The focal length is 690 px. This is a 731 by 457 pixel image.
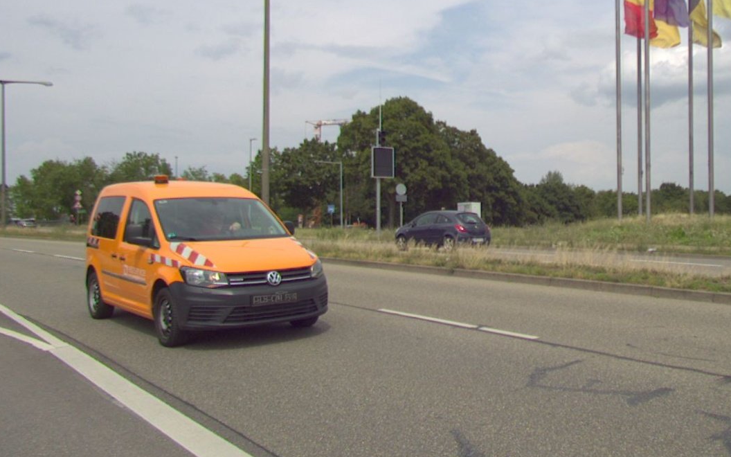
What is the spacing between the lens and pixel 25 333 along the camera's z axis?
9.45 metres

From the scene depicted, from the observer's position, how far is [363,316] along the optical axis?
31.3ft

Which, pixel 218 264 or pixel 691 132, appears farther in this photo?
pixel 691 132

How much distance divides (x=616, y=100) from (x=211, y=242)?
123ft

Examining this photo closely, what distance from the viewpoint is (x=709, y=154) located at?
119ft

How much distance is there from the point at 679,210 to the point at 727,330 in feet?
116

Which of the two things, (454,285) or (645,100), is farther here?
(645,100)

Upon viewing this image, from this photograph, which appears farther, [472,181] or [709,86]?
[472,181]

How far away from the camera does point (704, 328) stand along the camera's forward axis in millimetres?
7414

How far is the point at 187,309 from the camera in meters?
8.21

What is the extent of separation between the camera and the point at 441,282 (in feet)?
43.6

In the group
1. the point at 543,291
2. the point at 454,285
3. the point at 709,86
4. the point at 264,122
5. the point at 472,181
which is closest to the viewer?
the point at 543,291

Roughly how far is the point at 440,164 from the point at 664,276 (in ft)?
162

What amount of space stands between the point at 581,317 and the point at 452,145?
67588mm

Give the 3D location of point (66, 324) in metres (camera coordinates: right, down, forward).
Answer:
(-3.93, 1.24, 10.01)

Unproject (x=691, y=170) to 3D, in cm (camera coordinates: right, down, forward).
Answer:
(2183, -373, 4360)

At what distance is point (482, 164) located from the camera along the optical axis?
74.0 metres

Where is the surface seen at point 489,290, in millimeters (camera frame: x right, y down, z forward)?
(2129, 1042, 11738)

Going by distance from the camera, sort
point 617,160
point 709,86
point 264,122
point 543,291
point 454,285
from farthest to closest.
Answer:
point 617,160 → point 709,86 → point 264,122 → point 454,285 → point 543,291

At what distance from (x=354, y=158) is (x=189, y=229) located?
5864cm

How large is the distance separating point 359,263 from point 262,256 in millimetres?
7553

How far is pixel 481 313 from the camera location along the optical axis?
9.35 metres

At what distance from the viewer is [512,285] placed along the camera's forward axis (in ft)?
39.7
